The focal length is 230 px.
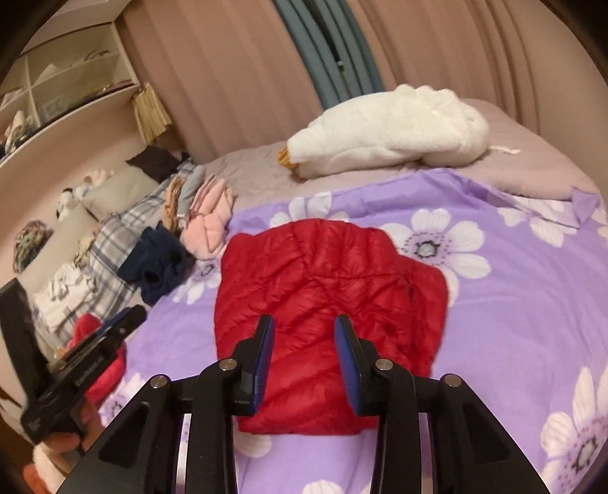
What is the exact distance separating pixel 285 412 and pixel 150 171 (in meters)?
1.427

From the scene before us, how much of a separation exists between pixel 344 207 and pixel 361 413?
1.624 ft

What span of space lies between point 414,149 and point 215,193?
59.2 centimetres

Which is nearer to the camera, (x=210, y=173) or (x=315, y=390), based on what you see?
(x=315, y=390)

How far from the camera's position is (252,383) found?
7.4cm

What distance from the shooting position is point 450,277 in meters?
0.314

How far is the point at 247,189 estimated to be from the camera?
81.8cm

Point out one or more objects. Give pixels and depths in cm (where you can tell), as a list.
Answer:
- purple flowered sheet (513,334)
- folded red puffer jacket (327,304): 24.3 cm
- white plush goose (388,133): 44.5 cm

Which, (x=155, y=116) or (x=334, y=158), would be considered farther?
(x=155, y=116)

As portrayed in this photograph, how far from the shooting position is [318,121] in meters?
0.566

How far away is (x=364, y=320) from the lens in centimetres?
22.4

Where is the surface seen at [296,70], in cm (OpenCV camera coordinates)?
(-3.2, -96.9, 90.3)

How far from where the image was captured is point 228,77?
3.226ft

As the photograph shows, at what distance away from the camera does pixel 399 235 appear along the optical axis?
43.4cm

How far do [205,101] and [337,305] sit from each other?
1.494 meters

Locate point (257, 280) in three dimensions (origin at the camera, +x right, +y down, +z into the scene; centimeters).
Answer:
(-5.8, 2.3, 29.3)

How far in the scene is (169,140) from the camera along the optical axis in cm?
132.9

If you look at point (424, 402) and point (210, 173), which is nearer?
point (424, 402)
